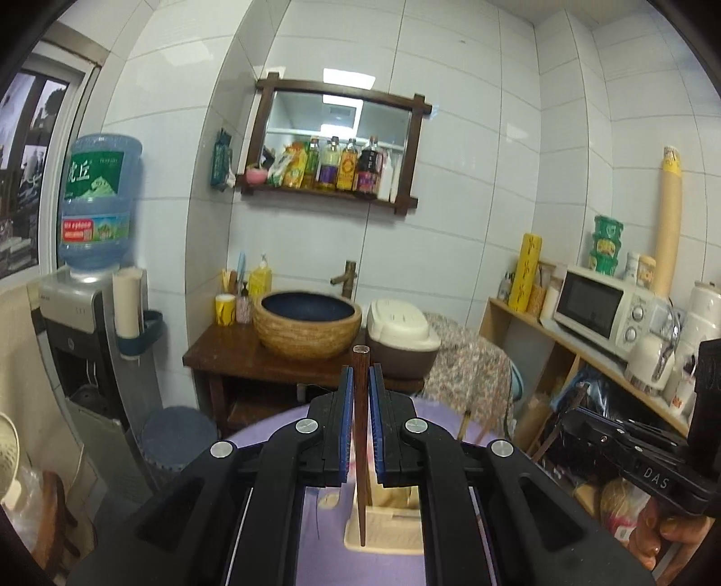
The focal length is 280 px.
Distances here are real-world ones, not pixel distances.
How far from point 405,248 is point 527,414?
3.174ft

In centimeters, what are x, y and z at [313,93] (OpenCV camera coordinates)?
(-20.7, -89.6, 92.6)

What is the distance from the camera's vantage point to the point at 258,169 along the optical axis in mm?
939

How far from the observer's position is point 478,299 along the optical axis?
1.33 metres

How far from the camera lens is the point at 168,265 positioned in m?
0.70

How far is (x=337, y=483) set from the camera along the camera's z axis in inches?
2.62

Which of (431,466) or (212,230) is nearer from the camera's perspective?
(431,466)

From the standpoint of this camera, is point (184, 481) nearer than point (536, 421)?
Yes

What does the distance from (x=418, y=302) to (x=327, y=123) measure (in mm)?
916

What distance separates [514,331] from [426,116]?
1167mm

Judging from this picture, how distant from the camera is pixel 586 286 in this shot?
80.0cm

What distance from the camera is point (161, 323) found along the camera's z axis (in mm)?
692

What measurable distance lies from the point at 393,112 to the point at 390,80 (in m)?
0.17

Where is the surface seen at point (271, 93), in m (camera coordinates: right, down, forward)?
(-0.382, -0.889, 0.883)

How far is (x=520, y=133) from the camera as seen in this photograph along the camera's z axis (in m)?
1.08

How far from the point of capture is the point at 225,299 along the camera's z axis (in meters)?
0.99

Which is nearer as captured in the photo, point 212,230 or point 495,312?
point 212,230

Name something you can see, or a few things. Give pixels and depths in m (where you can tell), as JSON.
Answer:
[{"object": "microwave", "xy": [600, 311], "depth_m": 0.727}, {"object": "brown chopstick", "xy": [361, 451]}, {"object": "water dispenser", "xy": [97, 284]}, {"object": "cream plastic holder", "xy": [397, 528], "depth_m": 0.264}, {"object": "rice cooker", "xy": [401, 334], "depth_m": 0.775}, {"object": "woven basin", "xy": [307, 325], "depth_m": 0.788}]
